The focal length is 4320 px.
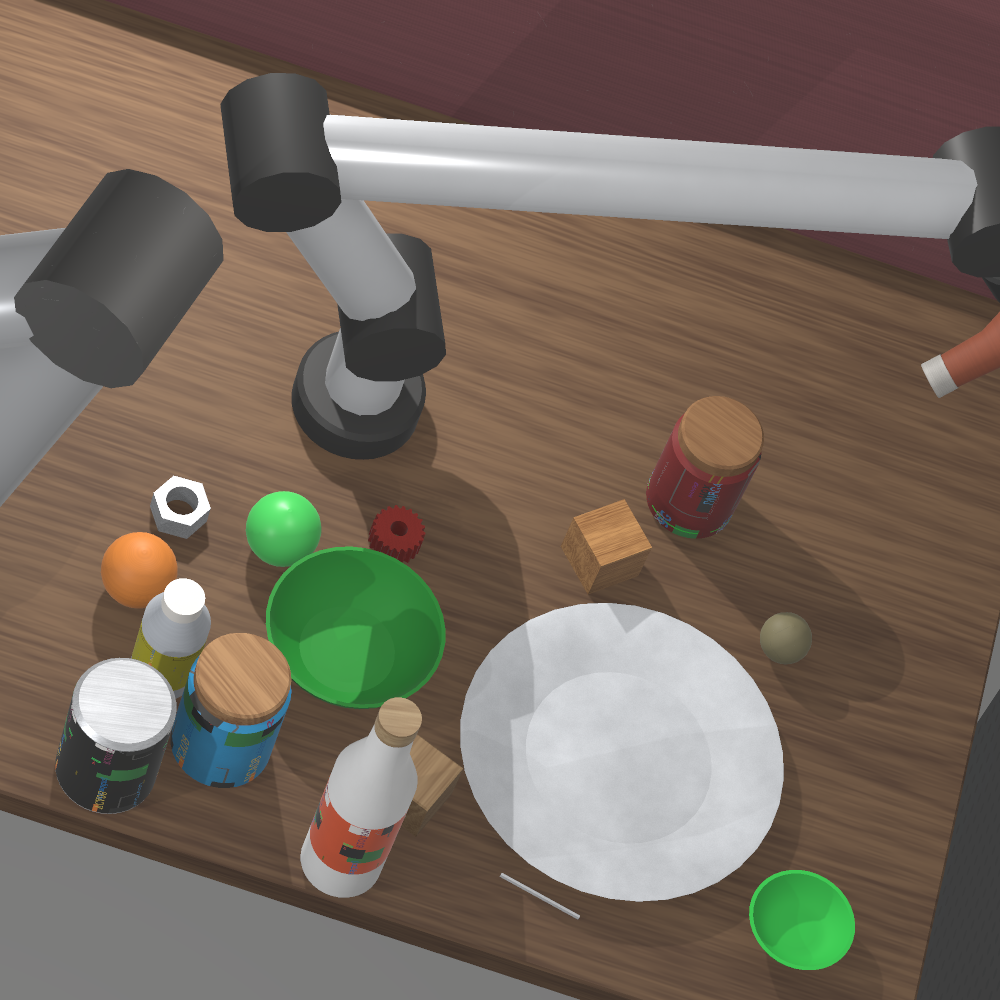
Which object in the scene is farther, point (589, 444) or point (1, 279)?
point (589, 444)

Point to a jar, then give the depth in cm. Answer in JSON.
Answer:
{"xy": [705, 467], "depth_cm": 325.4}

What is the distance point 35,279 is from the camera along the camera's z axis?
266.3 cm

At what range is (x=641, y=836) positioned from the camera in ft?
10.497

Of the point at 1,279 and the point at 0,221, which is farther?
the point at 0,221

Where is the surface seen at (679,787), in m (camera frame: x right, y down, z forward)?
(0.134, 0.215, 3.227)

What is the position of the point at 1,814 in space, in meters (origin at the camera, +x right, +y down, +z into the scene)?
(-0.460, 0.290, 3.982)

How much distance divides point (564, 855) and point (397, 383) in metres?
0.385

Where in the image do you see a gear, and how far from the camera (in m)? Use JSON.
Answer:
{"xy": [400, 527], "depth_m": 3.280}

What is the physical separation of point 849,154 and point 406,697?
20.16 inches

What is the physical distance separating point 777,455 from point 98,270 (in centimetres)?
88.4

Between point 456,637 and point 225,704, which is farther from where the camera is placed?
point 456,637

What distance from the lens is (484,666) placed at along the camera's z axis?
322.9cm

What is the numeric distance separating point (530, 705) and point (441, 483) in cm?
20.0

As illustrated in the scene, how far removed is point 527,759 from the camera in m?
3.212

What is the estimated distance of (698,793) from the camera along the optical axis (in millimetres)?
3228

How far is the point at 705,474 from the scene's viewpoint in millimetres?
3263

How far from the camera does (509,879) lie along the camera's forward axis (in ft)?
10.367

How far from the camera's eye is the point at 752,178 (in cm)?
308.8
